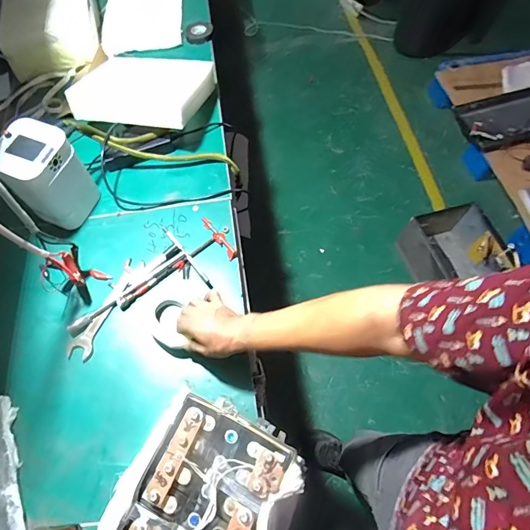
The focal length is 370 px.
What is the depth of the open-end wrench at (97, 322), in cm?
76.0
